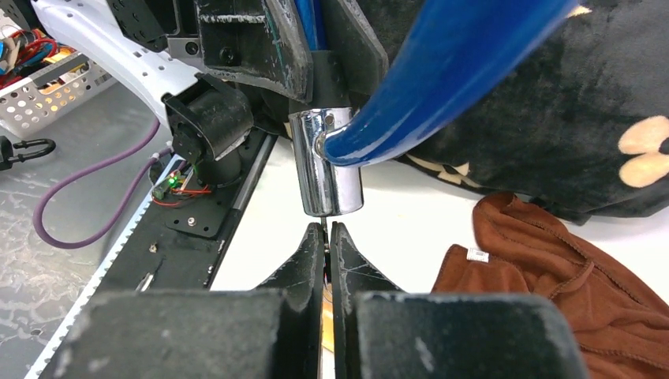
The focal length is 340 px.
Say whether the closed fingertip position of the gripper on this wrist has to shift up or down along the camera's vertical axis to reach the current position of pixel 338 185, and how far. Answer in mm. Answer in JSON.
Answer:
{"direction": "up", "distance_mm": 18}

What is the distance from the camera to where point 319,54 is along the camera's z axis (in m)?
0.112

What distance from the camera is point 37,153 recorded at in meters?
0.471

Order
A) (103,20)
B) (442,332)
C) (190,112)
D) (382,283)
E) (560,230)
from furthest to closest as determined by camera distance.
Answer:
1. (560,230)
2. (103,20)
3. (190,112)
4. (382,283)
5. (442,332)

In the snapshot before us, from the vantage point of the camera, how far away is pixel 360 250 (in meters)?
0.428

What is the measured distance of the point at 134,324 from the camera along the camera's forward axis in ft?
0.106

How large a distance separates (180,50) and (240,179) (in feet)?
1.032

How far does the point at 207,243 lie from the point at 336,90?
14.03 inches

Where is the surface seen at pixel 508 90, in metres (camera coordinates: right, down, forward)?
(0.195, -0.111, 0.376)

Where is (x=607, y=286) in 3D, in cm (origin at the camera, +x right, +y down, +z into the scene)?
(32.0, 11.1, 39.3)

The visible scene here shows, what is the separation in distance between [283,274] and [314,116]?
5.3 cm

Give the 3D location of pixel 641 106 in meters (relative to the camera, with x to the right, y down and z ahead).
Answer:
(0.324, -0.088, 0.354)

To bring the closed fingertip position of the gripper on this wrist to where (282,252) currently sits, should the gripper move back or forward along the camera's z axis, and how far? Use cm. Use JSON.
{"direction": "forward", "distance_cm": 27.3}

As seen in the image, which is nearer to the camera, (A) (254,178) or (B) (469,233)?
(B) (469,233)

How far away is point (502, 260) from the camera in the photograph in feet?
1.325

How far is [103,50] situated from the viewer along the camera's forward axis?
366 mm

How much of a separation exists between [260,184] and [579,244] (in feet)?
1.397

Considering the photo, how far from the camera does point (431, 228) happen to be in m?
0.451

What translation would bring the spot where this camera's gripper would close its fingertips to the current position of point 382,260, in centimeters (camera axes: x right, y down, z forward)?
(6.3, 6.9, 27.2)

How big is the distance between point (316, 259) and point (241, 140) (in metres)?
0.324

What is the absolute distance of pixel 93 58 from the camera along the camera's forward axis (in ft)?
1.284

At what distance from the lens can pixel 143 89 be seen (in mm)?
366

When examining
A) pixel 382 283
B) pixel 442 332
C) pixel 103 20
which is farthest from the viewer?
pixel 103 20

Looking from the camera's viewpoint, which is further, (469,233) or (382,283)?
(469,233)

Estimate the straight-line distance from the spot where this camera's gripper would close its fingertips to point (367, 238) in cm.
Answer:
29.6

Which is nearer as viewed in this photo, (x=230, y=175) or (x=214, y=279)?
(x=214, y=279)

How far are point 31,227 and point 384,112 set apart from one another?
0.525 m
